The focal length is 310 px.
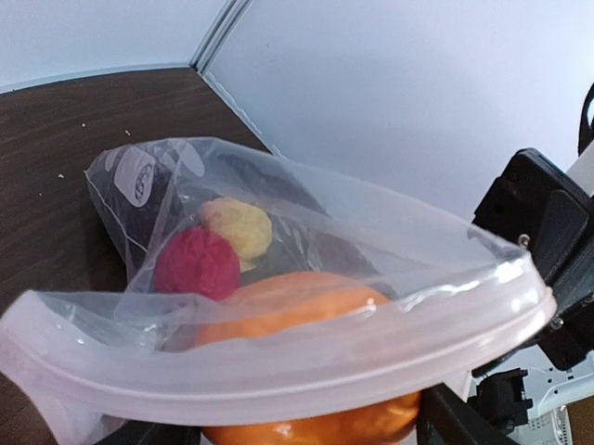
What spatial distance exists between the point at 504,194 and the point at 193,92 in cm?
49.1

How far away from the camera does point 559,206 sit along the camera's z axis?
96 millimetres

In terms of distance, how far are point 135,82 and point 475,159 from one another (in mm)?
540

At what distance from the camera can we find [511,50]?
1.125 ft

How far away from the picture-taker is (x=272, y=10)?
1.503 ft

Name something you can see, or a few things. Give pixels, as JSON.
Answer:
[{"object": "red fruit", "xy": [197, 264]}, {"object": "orange fruit", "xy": [311, 320]}, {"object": "zipper", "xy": [279, 372]}]

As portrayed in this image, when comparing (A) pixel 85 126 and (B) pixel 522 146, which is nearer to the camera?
(A) pixel 85 126

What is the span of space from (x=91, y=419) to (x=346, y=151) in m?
0.505

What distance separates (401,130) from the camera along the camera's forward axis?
467 mm

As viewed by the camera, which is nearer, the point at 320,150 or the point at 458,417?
the point at 458,417

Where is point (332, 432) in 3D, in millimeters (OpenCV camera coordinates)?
(8, 58, 77)

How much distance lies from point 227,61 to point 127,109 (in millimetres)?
262

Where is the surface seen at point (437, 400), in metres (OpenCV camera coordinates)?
(0.038, 0.048, 0.075)

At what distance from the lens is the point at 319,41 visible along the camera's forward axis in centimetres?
45.6

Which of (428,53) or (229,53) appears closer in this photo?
(428,53)

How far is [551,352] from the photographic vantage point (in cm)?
11.5

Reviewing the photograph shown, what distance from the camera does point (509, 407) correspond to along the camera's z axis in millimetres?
300

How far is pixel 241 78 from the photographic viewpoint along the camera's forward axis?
539 millimetres
